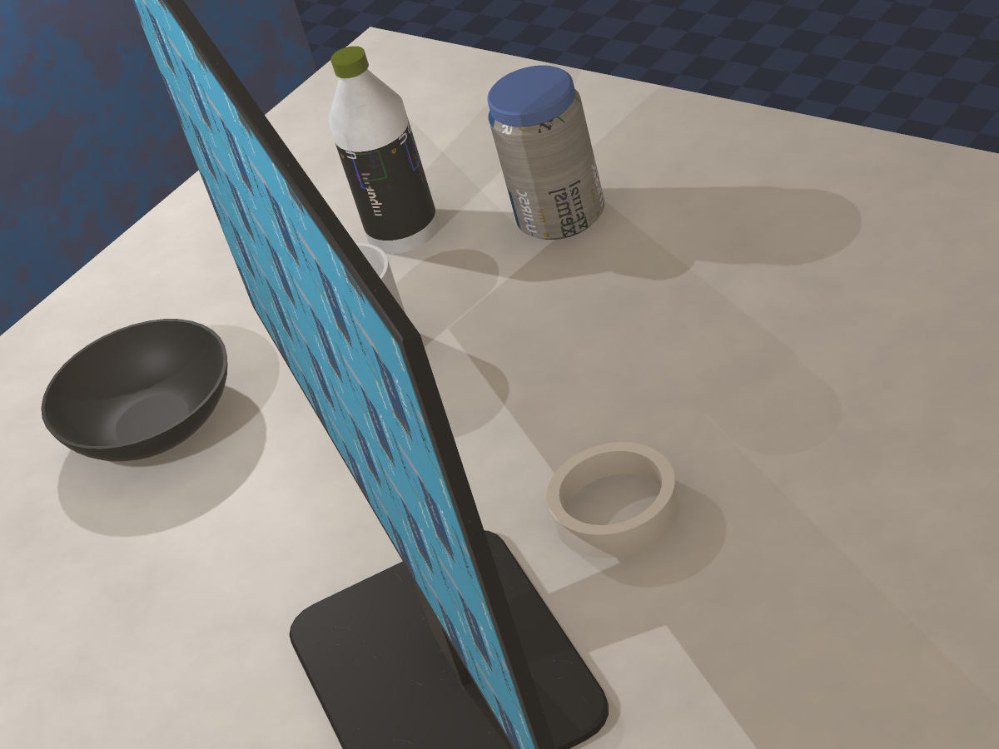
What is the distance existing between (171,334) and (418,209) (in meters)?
0.245

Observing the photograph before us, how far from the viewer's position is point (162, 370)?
5.291 feet

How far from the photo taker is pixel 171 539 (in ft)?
4.805

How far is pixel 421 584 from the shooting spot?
112.5 centimetres

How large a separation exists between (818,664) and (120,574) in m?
0.548

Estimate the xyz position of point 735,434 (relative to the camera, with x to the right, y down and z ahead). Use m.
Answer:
(0.178, 0.045, 1.412)

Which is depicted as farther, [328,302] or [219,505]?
[219,505]

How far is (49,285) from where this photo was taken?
192.0 centimetres

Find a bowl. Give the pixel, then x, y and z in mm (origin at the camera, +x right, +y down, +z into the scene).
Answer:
(136, 390), at (-311, 14, 1610)

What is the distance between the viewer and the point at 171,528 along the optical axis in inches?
58.04

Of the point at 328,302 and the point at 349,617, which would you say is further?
the point at 349,617

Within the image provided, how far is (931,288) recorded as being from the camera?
148.8 cm

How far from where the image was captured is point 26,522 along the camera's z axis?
1520mm

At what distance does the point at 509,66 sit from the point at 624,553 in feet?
2.319

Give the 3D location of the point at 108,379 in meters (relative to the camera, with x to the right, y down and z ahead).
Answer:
(-0.335, 0.005, 1.609)

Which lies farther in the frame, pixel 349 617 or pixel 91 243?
pixel 91 243

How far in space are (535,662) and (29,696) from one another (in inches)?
15.06

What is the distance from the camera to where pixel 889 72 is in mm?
2974

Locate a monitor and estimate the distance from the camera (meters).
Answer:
(388, 448), 0.976 meters
